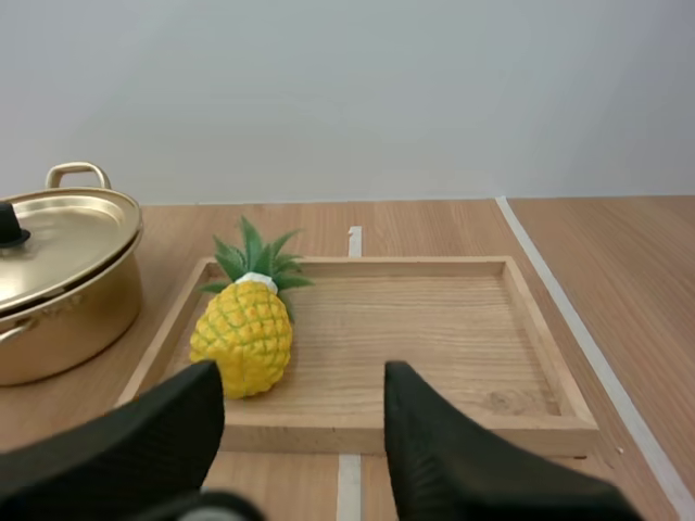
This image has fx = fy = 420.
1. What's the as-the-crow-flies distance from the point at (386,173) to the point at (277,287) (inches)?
About 9.0 in, straight-line.
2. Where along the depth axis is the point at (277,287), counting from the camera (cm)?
Approximately 29.0 cm.
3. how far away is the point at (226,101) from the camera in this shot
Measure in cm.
Approximately 42.7 cm.
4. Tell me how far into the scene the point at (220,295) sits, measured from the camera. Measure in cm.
The depth is 24.9 cm.
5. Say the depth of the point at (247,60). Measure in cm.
About 40.4 cm from the camera.
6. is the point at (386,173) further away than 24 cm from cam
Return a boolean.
true
